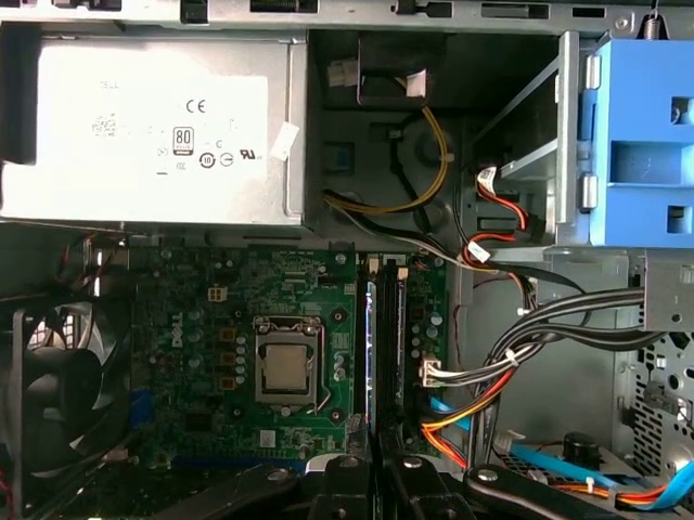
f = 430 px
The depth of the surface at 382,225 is 32.1 centimeters.
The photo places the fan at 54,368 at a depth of 21.3 centimeters.
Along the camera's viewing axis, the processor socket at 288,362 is 32.0 centimeters out.
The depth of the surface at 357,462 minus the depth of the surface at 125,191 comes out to -7.2 centimeters.
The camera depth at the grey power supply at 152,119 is 18.2 centimeters.
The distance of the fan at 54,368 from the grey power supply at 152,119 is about 13.4 centimeters.
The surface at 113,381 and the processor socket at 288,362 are 11.6 centimeters apart.
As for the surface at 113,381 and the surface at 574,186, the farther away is the surface at 113,381.
